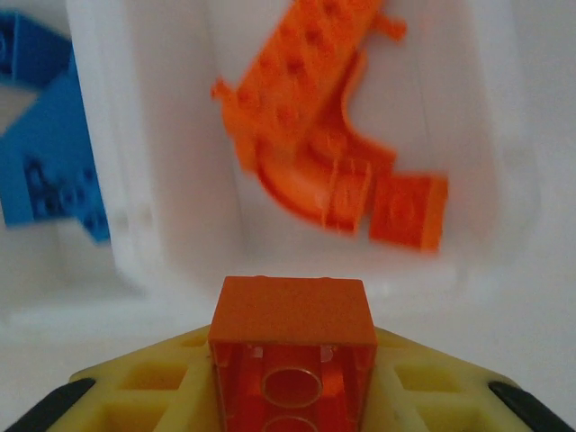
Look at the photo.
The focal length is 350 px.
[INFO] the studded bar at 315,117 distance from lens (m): 0.139
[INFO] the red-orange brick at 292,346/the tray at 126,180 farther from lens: tray
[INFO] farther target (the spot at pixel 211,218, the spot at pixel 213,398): spot at pixel 211,218
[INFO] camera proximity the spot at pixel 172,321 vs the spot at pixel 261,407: spot at pixel 261,407
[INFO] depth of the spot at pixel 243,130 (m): 0.134
